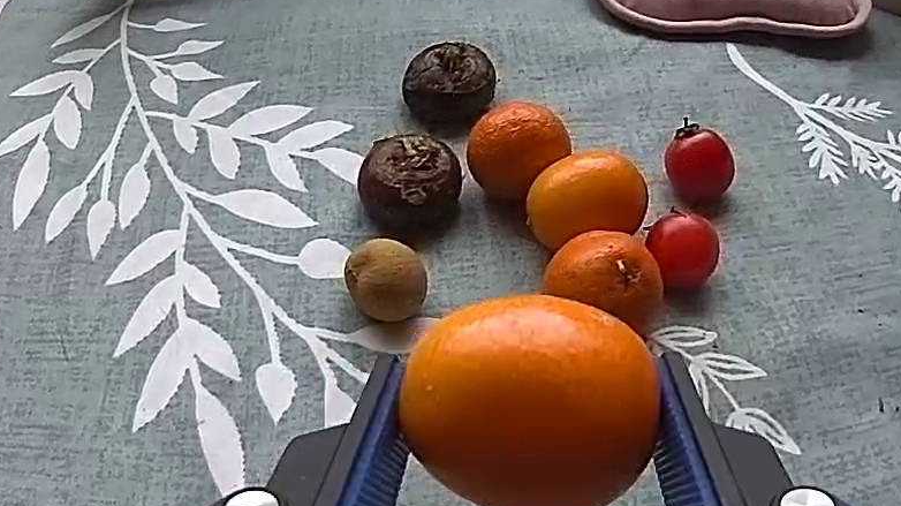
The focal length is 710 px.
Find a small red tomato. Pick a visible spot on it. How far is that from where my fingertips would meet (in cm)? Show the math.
Where the fingertips would meet: at (527, 376), depth ≈ 13.1 cm
Small red tomato: at (686, 244), depth ≈ 24.6 cm
Forward = object depth - fingertip depth = 24.6 - 13.1 = 11.5 cm
Right of the fingertips ≈ 5.6 cm
Down from the fingertips ≈ -1.6 cm
Total distance = √(forward² + right² + down²) = √(11.5² + 5.6² + (-1.6)²) = 12.9 cm
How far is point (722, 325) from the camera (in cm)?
24.3
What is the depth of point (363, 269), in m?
0.227
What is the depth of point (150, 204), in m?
0.266
